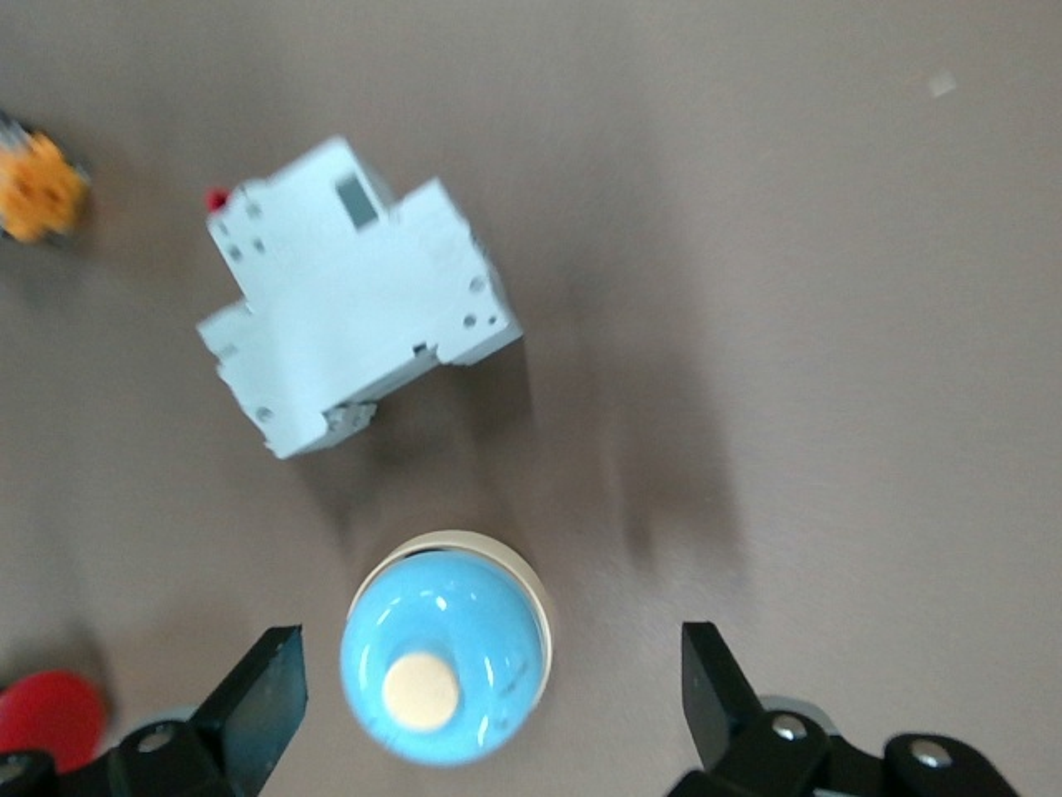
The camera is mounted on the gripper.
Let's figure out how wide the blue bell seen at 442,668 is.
About 0.058 m.
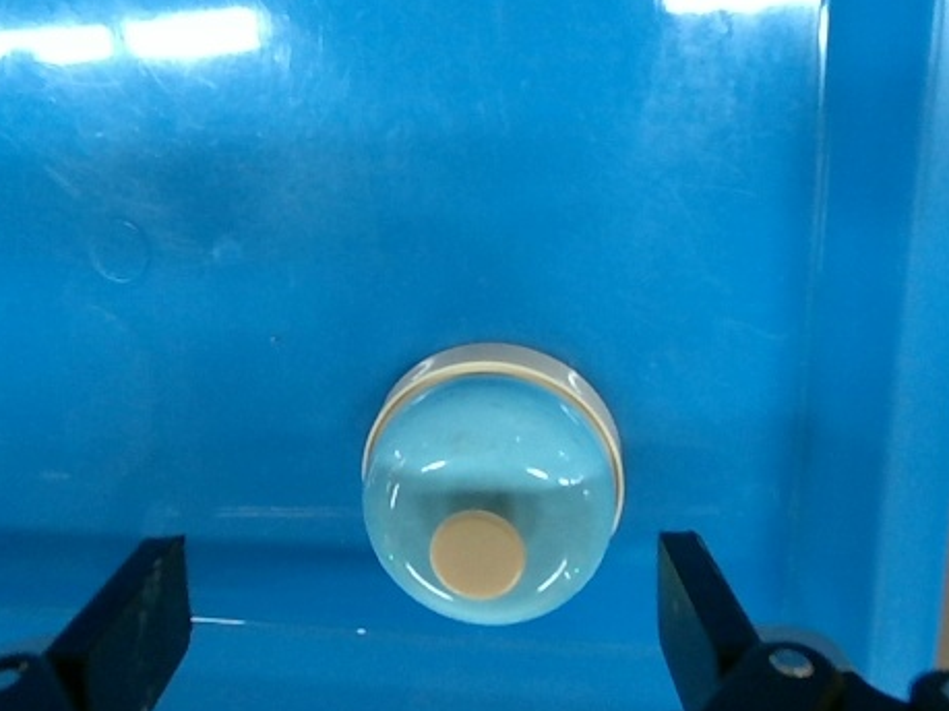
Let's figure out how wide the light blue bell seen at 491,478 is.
About 0.060 m.
